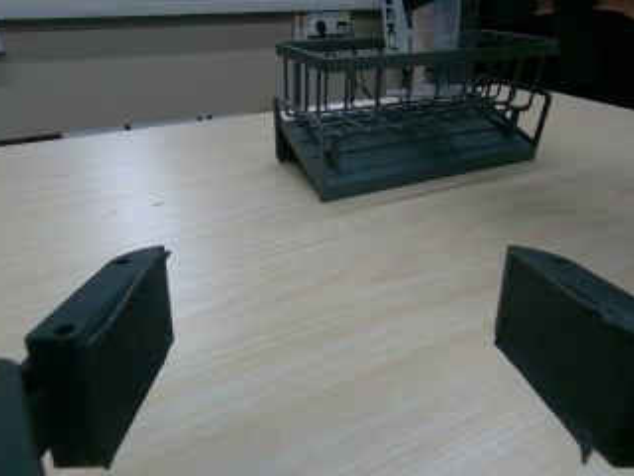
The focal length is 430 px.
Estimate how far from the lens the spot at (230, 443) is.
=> about 16.5 centimeters
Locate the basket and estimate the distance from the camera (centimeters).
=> (415, 139), 40.4 centimeters
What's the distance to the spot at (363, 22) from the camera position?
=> about 185.2 centimeters
